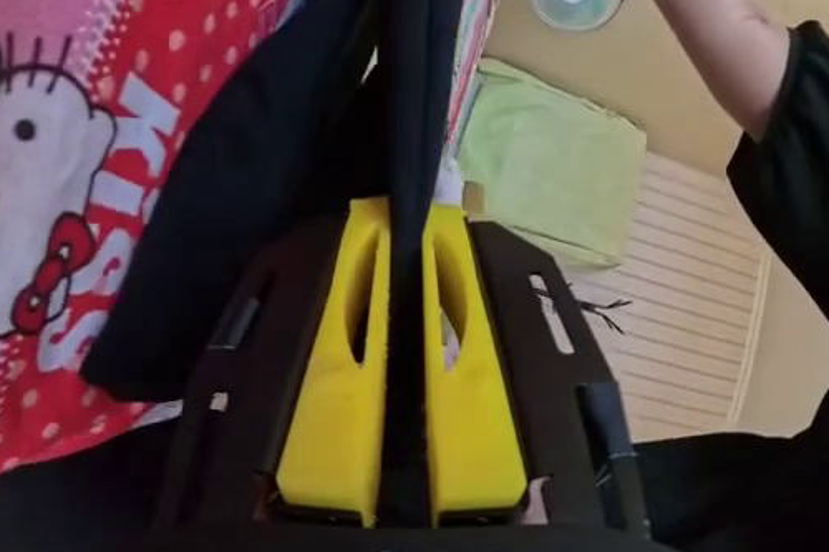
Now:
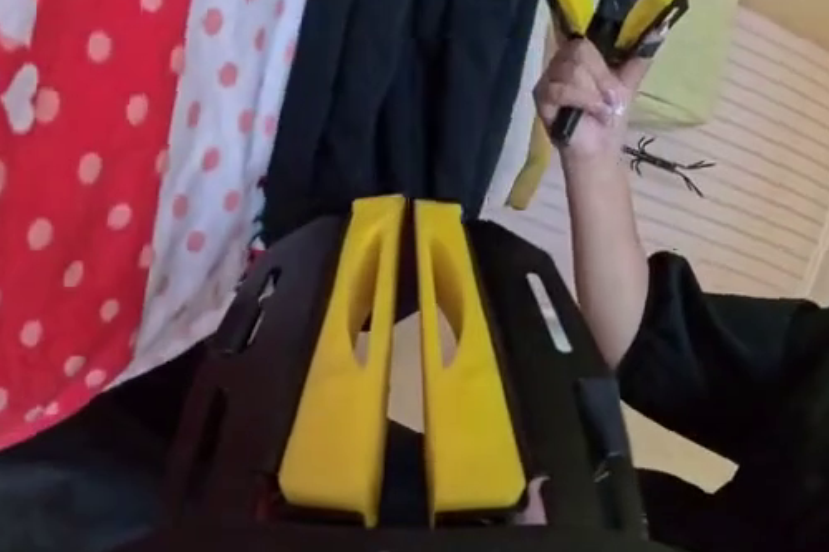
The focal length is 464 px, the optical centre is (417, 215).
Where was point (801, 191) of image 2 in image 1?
[719, 317]
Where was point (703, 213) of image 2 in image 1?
[625, 348]
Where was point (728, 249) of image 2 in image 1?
[652, 380]
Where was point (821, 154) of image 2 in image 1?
[737, 281]
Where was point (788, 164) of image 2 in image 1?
[703, 294]
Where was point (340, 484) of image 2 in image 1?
on the gripper
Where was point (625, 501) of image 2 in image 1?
on the gripper
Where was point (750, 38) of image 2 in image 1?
[659, 182]
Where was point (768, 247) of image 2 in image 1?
[692, 373]
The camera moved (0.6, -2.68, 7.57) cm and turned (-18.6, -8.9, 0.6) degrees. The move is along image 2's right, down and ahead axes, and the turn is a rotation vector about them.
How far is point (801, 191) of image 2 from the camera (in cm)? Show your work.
In image 1: (719, 317)
Lens distortion: too large to triangulate
Depth by eye ≈ 200.6 cm
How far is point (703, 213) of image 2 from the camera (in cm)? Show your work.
In image 1: (625, 348)
Lens distortion: too large to triangulate
Depth by eye ≈ 213.6 cm
